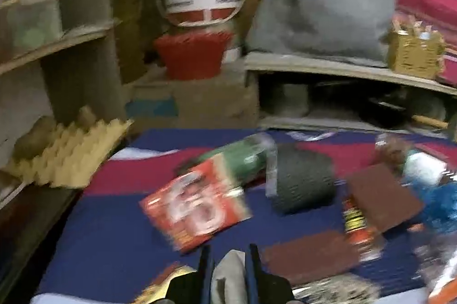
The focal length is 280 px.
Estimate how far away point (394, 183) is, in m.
0.280
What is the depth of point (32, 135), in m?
0.579
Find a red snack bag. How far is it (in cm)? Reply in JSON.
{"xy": [202, 202], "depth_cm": 29.9}
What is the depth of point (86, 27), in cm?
57.4
